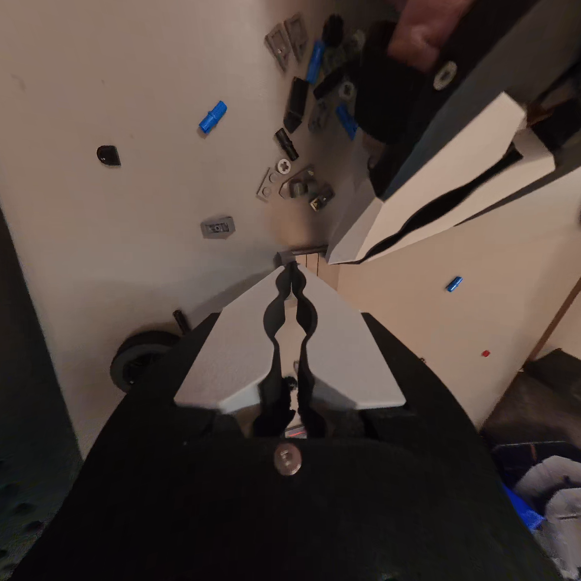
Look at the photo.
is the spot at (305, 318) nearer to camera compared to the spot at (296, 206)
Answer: yep
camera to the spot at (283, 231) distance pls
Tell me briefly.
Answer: From the lens, the spot at (283, 231) is about 154 millimetres away.
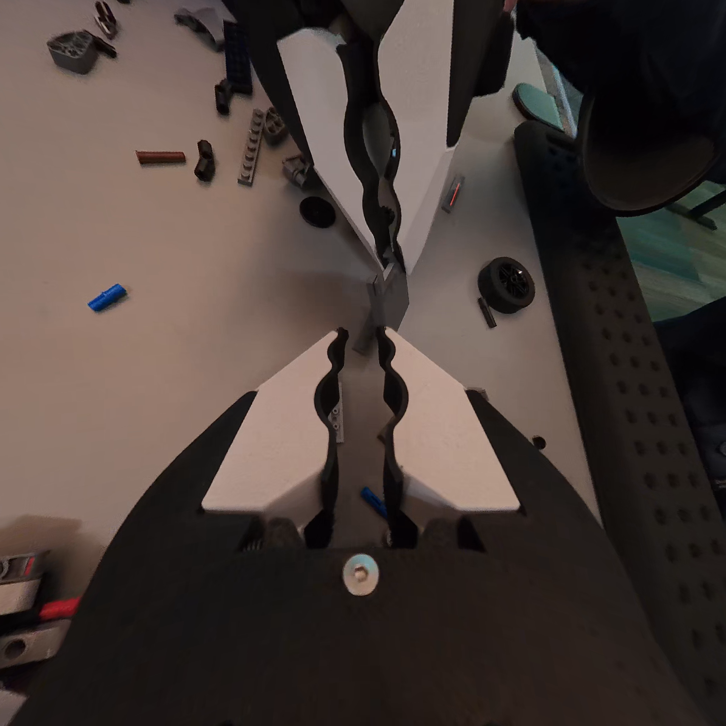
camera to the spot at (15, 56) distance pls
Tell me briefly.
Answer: From the lens, the spot at (15, 56) is about 163 millimetres away.
